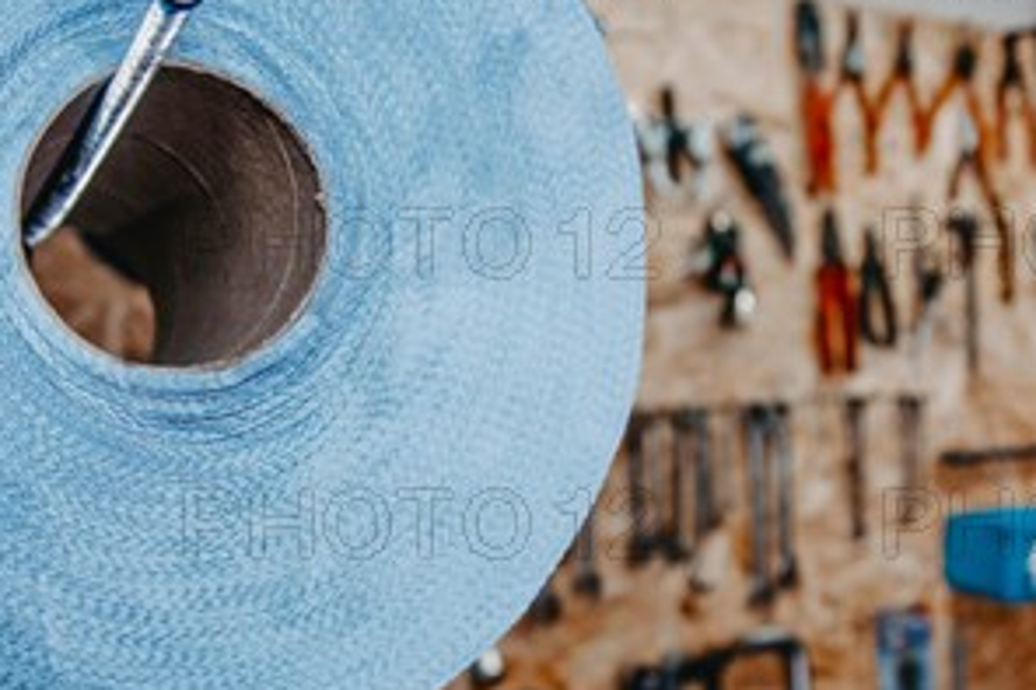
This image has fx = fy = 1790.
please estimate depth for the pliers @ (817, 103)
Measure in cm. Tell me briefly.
Looking through the camera, the pliers @ (817, 103) is about 175.4 centimetres away.
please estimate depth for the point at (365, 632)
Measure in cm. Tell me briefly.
Looking through the camera, the point at (365, 632) is about 83.5 centimetres away.
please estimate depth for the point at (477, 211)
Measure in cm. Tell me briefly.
Looking through the camera, the point at (477, 211) is about 85.7 centimetres away.
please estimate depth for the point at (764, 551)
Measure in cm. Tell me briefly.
Looking through the camera, the point at (764, 551) is about 171.7 centimetres away.
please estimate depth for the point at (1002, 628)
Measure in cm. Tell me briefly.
Looking through the camera, the point at (1002, 628) is about 189.7 centimetres away.
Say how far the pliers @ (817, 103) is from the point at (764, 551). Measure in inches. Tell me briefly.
The distance separating the pliers @ (817, 103) and the point at (764, 551) is roughly 17.3 inches.
